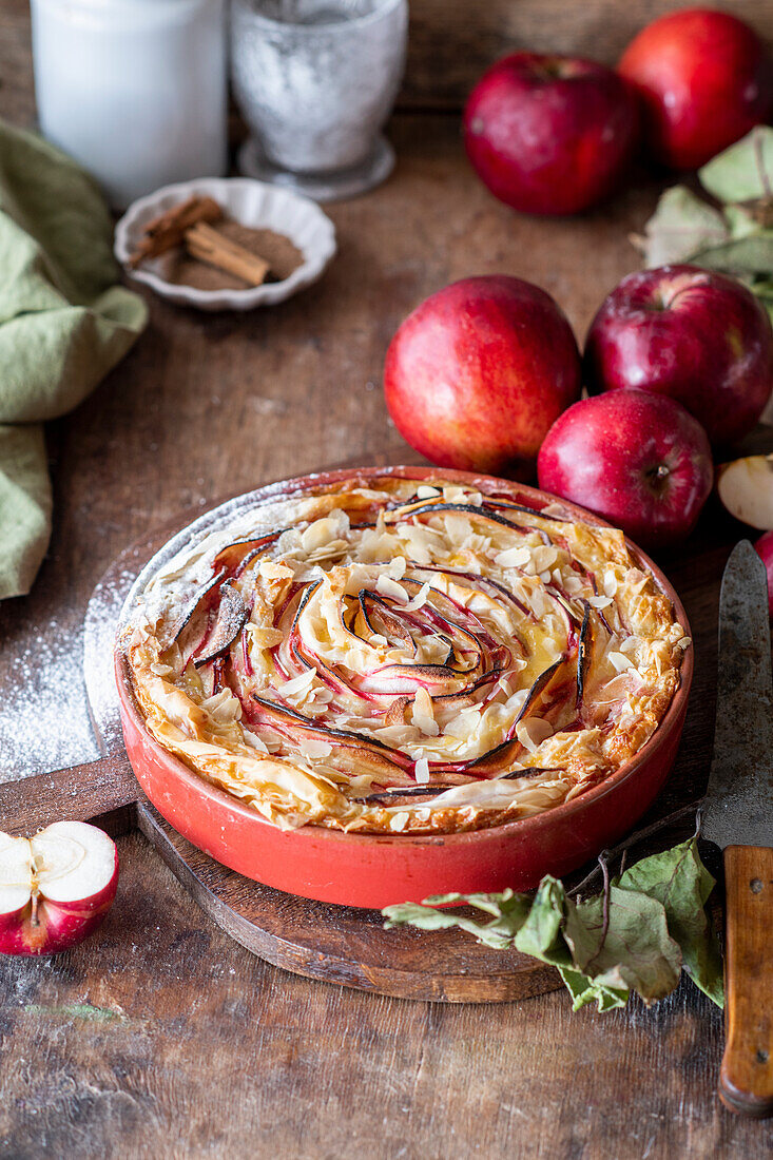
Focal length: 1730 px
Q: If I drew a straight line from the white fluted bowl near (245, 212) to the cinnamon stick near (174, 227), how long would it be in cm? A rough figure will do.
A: 6
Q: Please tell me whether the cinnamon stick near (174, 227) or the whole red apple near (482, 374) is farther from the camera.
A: cinnamon stick
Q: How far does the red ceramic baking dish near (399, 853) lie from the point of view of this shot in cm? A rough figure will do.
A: 62
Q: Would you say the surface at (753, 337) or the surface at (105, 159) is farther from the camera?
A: surface at (105, 159)
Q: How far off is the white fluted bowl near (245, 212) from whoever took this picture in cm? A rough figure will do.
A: 104
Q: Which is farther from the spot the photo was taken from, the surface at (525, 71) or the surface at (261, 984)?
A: surface at (525, 71)
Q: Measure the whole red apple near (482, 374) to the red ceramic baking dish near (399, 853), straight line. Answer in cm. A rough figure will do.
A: 27
